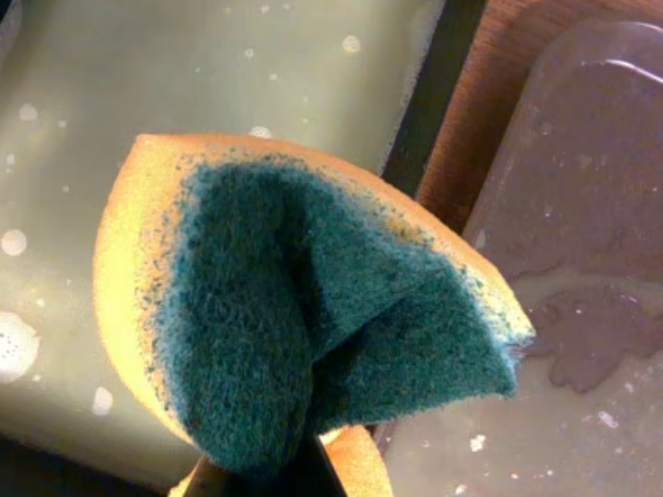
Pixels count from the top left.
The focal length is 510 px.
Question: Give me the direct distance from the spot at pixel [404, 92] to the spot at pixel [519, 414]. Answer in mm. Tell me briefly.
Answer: approx 149 mm

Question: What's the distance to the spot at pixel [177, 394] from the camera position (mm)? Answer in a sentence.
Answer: That's 68 mm.

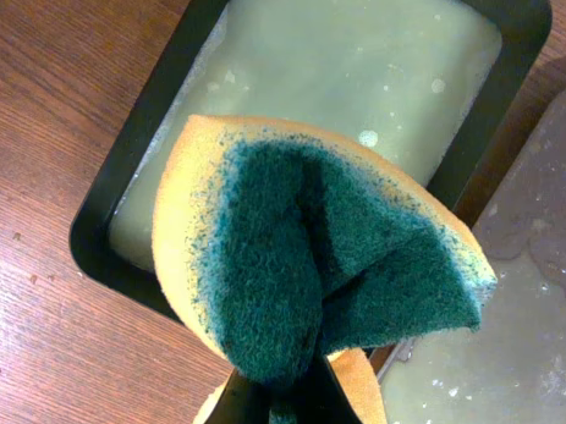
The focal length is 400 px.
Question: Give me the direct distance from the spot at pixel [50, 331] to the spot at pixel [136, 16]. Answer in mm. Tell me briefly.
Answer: approx 214 mm

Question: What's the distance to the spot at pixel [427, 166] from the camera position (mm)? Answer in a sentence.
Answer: That's 266 mm.

